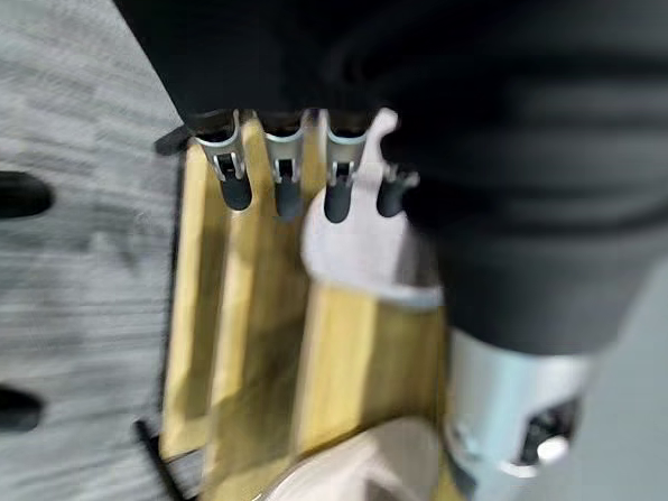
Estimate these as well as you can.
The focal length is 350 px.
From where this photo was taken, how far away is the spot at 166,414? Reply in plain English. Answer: The camera sees the spot at 166,414 at a depth of 580 mm.
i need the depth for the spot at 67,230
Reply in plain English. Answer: In camera coordinates, the spot at 67,230 has a depth of 549 mm.
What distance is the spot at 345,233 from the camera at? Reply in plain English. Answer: The z-distance from the camera to the spot at 345,233 is 314 mm.
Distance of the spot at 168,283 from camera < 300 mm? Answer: No
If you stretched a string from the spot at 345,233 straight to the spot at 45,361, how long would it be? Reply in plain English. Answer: The distance from the spot at 345,233 to the spot at 45,361 is 544 mm.
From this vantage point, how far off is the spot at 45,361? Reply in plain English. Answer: The spot at 45,361 lies at roughly 538 mm from the camera.
